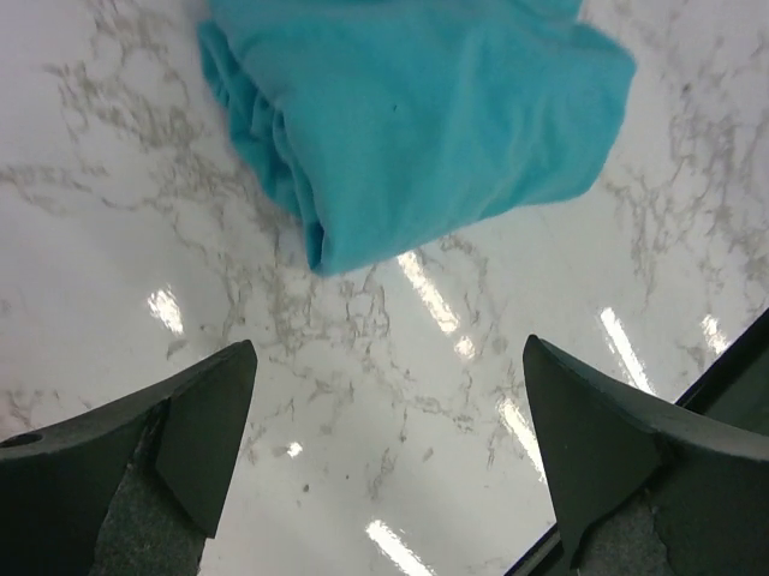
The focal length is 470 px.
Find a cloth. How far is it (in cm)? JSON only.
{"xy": [397, 123], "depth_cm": 22.5}
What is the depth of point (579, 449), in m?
0.10
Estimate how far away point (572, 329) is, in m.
0.36
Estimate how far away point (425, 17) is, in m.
0.22
